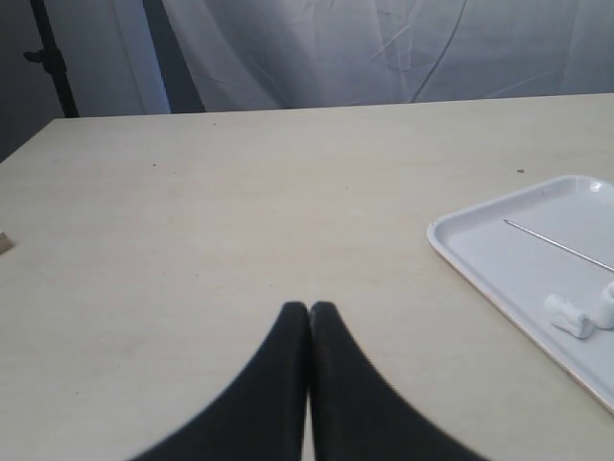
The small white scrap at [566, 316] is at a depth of 32 centimeters.
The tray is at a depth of 37 centimeters.
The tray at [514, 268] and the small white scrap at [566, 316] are 6 centimeters apart.
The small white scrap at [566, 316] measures 2 centimeters across.
